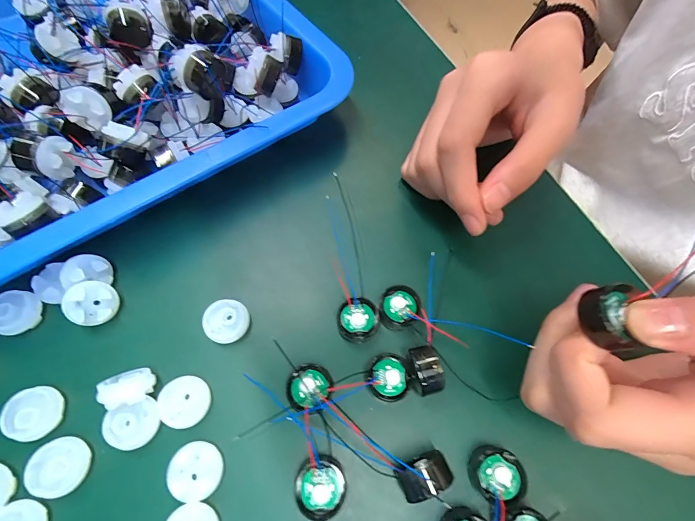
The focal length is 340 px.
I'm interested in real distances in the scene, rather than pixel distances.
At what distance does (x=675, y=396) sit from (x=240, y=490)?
0.161 meters

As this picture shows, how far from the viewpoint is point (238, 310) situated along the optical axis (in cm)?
16.5

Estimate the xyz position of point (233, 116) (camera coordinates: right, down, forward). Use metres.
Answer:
(-0.069, -0.087, 0.203)

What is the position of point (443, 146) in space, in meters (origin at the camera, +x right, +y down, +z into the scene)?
(0.044, -0.053, 0.155)

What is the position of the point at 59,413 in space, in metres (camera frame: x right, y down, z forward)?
(-0.127, 0.068, 0.149)

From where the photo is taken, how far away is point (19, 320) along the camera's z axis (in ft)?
0.519

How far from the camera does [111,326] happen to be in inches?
6.64

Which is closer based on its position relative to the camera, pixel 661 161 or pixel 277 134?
pixel 277 134

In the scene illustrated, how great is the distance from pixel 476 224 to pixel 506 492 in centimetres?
11.4

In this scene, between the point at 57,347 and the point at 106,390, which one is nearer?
the point at 106,390

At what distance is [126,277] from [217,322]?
5.8cm

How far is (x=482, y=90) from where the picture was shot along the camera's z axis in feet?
0.495

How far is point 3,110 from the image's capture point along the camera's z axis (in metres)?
0.183

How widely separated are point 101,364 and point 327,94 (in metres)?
0.181

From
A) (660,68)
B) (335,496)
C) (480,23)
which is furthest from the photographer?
(480,23)

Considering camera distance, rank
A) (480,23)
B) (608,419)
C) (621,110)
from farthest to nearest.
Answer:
1. (480,23)
2. (621,110)
3. (608,419)

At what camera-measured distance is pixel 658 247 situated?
221mm

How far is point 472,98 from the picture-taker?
15.2 centimetres

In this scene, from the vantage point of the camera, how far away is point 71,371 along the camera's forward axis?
16.1 cm

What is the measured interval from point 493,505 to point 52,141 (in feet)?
0.853

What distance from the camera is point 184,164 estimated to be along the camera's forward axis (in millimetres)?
169

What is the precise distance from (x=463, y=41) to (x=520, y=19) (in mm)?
348

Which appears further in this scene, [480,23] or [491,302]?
[480,23]
